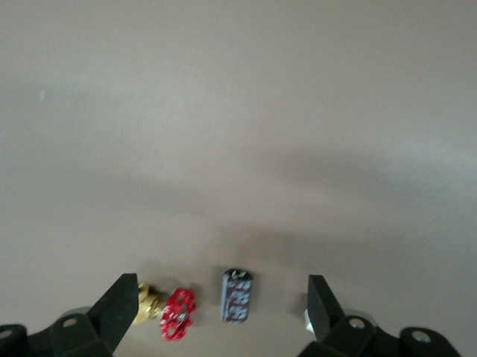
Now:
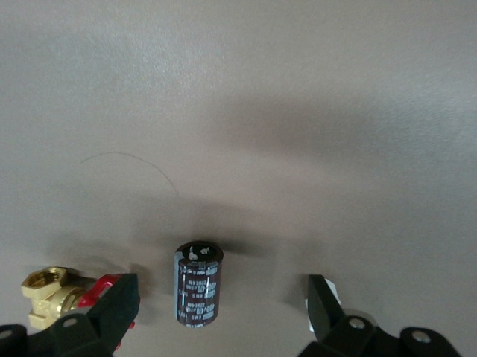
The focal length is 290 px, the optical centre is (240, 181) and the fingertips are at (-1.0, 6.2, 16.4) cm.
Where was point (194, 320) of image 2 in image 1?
[234, 319]
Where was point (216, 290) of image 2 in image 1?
[249, 299]
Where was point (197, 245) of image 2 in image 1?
[238, 270]
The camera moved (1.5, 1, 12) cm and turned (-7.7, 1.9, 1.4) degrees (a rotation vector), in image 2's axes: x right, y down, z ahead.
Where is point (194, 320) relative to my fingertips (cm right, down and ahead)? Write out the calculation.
Match in image 1: (234, 319)
Lens distortion: small
With the camera's turn undone = (234, 319) rotated by (7.7, -1.9, -1.4) degrees = (228, 274)
Disparity in y = 274 - 320 = -46 px
Pixels from centre = 274 - 181 = 93 px
Depth = (focal length * move down - pixels from centre * move ahead) / disparity = (290 * 1 - 93 * 12) / (-46) = (290 - 1116) / (-46) = -826 / (-46) = 18.0 cm
Right of the camera = (x - centre x) * depth / focal length = (194 - 240) * 18.0 / 290 = -2.9 cm
Down from the camera = (y - centre y) * depth / focal length = (320 - 181) * 18.0 / 290 = 8.6 cm
From the fingertips = (right, down, depth) - fingertips = (-2.9, 8.6, 18.0) - (-1.0, 6.2, 16.4) = (-1.9, 2.4, 1.6) cm
Between the fingers? no
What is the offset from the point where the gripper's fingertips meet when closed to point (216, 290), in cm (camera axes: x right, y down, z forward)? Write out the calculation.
Match in image 1: (249, 299)
Lens distortion: small
With the camera's turn undone = (249, 299) rotated by (7.7, -1.9, -1.4) degrees = (241, 256)
Disparity in y = 256 - 290 = -34 px
Pixels from centre = 256 - 181 = 75 px
Depth = (focal length * move down - pixels from centre * move ahead) / disparity = (290 * 1 - 75 * 12) / (-34) = (290 - 900) / (-34) = -610 / (-34) = 17.9 cm
Right of the camera = (x - centre x) * depth / focal length = (216 - 240) * 17.9 / 290 = -1.5 cm
Down from the camera = (y - centre y) * depth / focal length = (290 - 181) * 17.9 / 290 = 6.7 cm
From the fingertips = (right, down, depth) - fingertips = (-1.5, 6.7, 17.9) - (-1.0, 6.2, 16.4) = (-0.5, 0.5, 1.5) cm
Between the fingers? maybe
